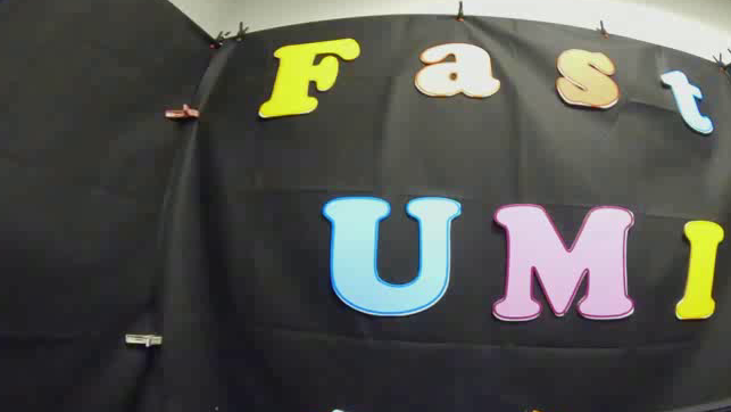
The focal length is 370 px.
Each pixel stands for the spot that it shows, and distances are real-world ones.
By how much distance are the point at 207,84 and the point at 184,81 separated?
0.09 m

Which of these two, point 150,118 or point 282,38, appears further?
point 282,38

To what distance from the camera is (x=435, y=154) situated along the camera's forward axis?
90.6 centimetres

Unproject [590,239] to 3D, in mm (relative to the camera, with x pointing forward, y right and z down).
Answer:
(785, 543, 78)

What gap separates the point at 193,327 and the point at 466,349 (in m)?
0.69

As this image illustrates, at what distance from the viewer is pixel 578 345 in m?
0.71

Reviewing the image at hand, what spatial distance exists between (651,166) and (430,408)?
0.95 meters

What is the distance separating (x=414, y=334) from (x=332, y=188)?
441mm

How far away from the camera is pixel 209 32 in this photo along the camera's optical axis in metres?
1.14

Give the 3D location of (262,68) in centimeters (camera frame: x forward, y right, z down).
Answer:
(107.5, -33.9, -49.9)

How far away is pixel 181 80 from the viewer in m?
1.00

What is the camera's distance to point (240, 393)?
31.37 inches

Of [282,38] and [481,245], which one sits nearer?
[481,245]

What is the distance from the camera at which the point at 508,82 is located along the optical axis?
3.090ft

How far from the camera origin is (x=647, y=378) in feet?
2.10

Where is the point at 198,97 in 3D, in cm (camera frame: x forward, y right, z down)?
(107.5, -54.8, -41.5)

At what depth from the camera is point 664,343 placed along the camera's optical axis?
26.07 inches

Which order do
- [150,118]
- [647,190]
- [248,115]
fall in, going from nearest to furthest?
[647,190]
[150,118]
[248,115]

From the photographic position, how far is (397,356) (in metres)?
0.77

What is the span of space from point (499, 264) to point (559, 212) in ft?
0.71

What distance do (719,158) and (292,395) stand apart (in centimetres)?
148.3

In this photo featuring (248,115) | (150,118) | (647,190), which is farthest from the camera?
(248,115)

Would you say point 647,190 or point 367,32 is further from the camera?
point 367,32
